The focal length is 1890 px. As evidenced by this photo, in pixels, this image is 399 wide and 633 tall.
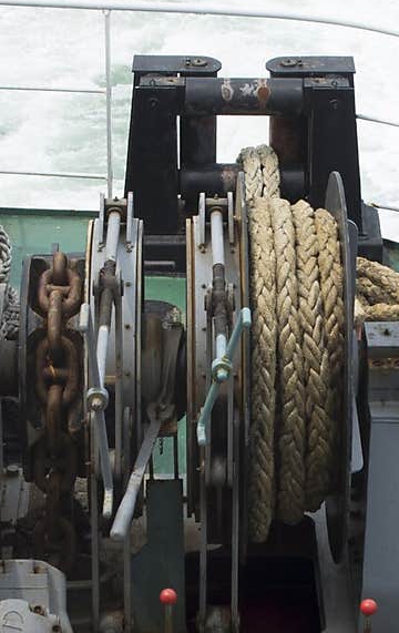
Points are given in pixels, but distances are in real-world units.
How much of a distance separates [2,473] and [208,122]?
160cm

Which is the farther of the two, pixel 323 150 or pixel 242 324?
pixel 323 150

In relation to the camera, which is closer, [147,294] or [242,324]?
[242,324]

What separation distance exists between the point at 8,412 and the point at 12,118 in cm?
670

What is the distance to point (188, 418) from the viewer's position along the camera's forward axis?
4.49 metres

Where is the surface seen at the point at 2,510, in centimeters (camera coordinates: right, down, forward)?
(-53, 52, 510)

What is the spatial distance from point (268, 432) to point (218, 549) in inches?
30.5

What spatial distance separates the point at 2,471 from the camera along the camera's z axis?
203 inches

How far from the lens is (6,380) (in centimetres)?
471

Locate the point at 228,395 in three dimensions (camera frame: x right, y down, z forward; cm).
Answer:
(7, 18, 441)

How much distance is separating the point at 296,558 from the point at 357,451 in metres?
0.70

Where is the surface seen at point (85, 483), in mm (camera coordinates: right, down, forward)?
(-323, 475, 5348)

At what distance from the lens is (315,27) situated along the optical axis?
13801 mm

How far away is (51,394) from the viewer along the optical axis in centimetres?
455

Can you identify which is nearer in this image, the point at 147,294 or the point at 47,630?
the point at 47,630

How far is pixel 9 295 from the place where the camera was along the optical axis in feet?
17.2

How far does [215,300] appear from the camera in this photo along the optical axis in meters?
4.45

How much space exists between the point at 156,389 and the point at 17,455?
1163 millimetres

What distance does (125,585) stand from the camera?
4613mm

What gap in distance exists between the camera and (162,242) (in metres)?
6.33

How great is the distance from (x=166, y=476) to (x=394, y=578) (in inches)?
29.5
